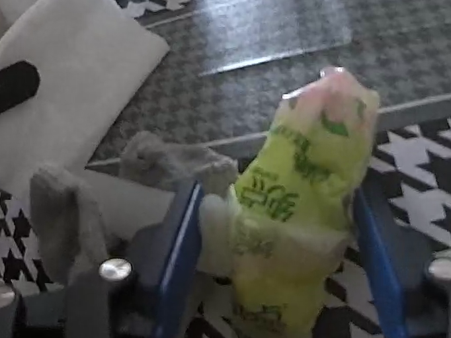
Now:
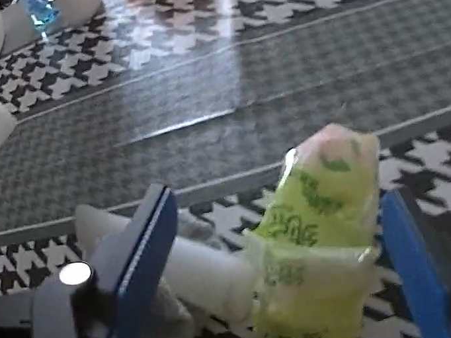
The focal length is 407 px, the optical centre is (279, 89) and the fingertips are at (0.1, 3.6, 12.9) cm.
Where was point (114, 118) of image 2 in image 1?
[198, 45]
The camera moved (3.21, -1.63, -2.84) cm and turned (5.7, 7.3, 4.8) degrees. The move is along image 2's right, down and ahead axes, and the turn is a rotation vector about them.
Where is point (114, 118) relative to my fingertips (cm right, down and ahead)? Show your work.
Match in image 1: (198, 45)
Lens distortion: too large to triangulate
Depth by eye ≈ 24.5 cm
Right of the camera ≈ -10.6 cm
Down from the camera ≈ 1.9 cm
Offset = (right, down, depth) − fingertips = (-10.6, 1.9, 24.5) − (0.1, 3.6, 12.9) = (-10.7, -1.7, 11.6) cm
Would the fingertips close on that exact spot? no
